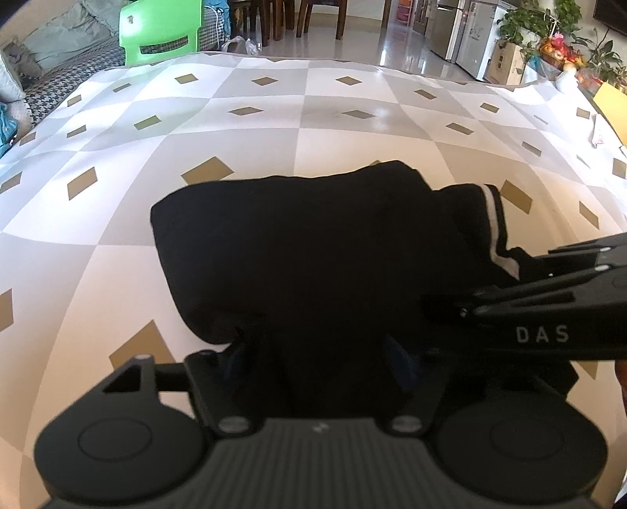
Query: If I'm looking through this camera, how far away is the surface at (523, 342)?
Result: approximately 96 millimeters
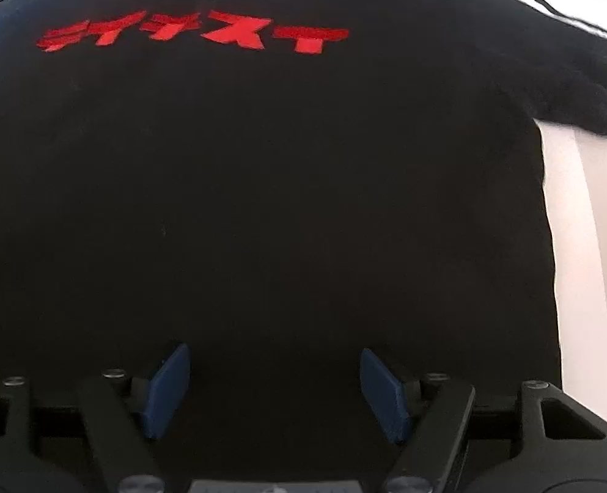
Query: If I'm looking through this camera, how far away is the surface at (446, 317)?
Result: approximately 171 millimeters
